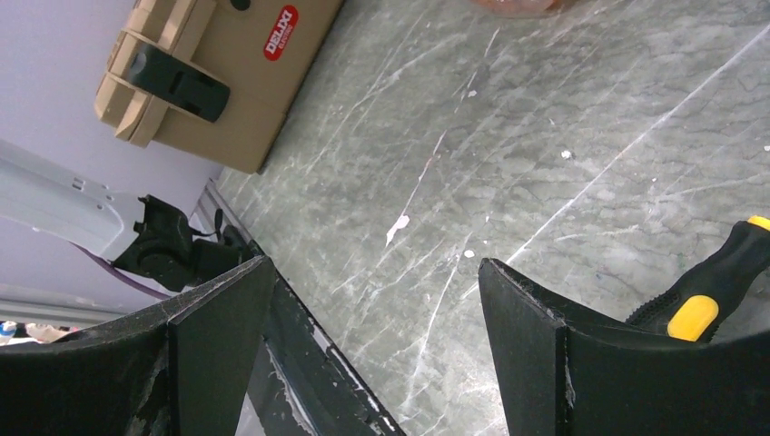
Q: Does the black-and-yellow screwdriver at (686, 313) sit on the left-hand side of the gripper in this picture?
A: No.
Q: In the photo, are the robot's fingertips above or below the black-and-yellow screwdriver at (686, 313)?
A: Above.
